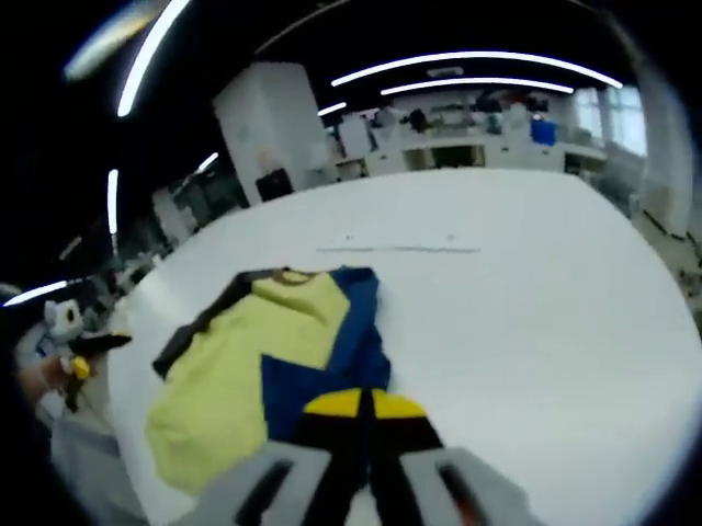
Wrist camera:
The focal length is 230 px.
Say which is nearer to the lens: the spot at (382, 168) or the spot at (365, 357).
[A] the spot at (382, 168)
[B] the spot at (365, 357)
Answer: B
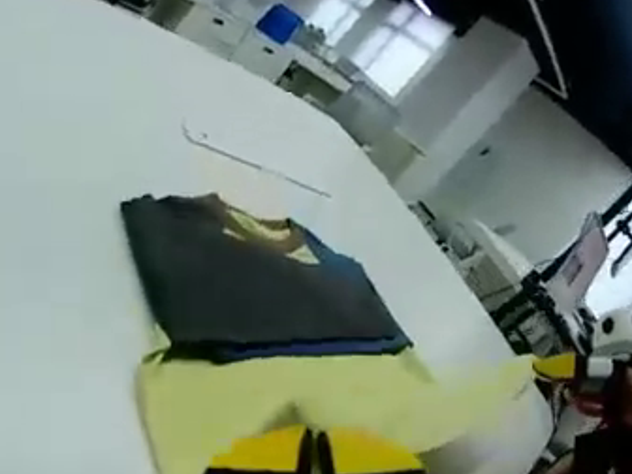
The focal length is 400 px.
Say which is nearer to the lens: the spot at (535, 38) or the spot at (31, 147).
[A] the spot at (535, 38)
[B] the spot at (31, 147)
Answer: B
